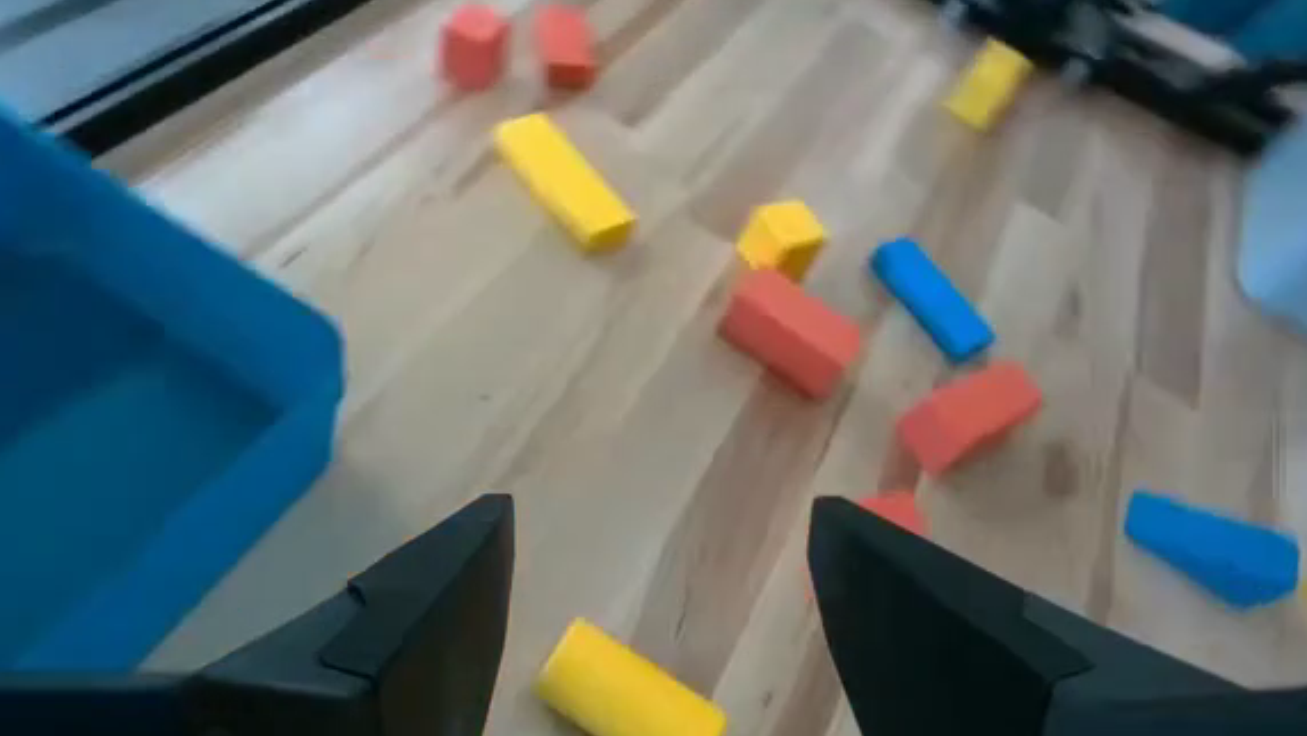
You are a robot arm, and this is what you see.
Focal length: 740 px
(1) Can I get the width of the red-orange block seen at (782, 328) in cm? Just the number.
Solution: 3.8
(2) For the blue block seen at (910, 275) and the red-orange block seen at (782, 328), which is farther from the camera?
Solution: blue block
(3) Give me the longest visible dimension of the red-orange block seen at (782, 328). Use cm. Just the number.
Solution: 6.2
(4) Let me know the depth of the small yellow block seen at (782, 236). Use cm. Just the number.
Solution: 37.6
